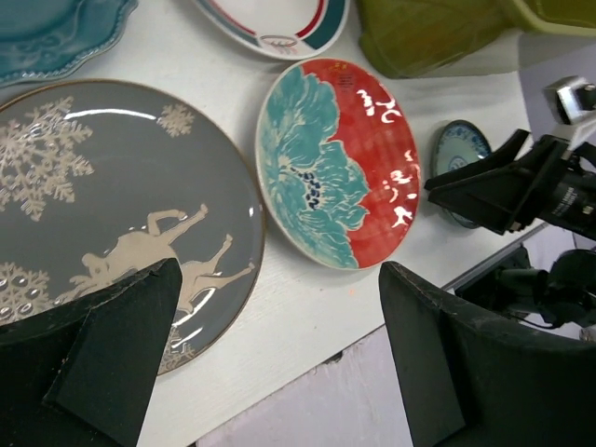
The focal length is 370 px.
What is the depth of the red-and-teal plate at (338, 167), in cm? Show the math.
Actual size: about 20.9 cm
Edge pixels: (338, 60), (338, 267)
Size in the image = 267 - 60 = 207 px
Depth = focal length * actual size / size in the image = 370 * 20.9 / 207 = 37.4 cm
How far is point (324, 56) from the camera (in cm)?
39.5
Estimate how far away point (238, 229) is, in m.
0.311
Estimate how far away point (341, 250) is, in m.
0.365
